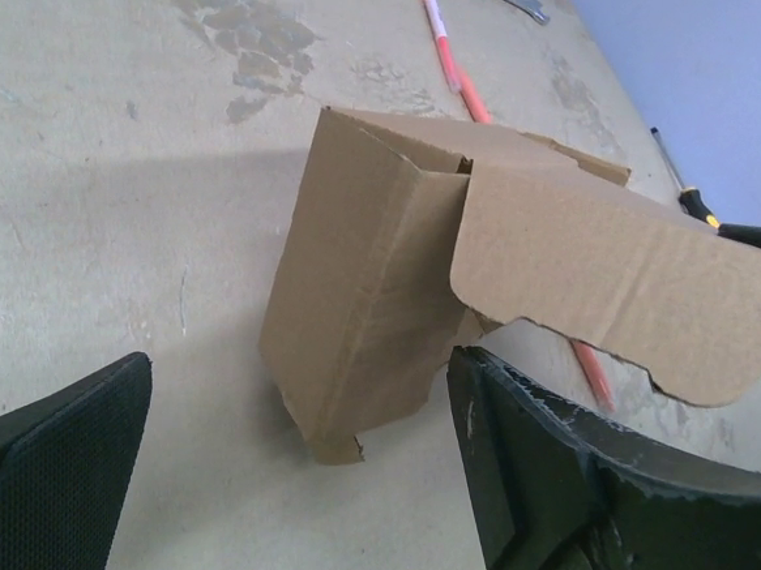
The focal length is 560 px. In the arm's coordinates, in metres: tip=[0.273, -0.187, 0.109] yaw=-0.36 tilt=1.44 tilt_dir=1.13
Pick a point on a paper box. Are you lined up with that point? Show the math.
Paper box: at (469, 228)
Spot straight below the gripper: (187, 443)
Gap right in the image ≈ 0.019 m
Gap up in the image ≈ 0.021 m
Image right, in the arm's axes = (cos(yaw), sin(yaw)) = (cos(-0.36), sin(-0.36)) = (0.936, -0.352)
Image up, in the arm's axes = (-sin(yaw), cos(yaw)) = (0.352, 0.936)
Move = gap right × image right + gap up × image up = 0.019 × (0.936, -0.352) + 0.021 × (0.352, 0.936) = (0.025, 0.013) m
New position = tip + move = (0.273, -0.187) + (0.025, 0.013) = (0.298, -0.174) m
Distance to move = √(0.025² + 0.013²) = 0.028 m
Lined up (within 0.02 m)? 0.028 ≥ 0.02, so no
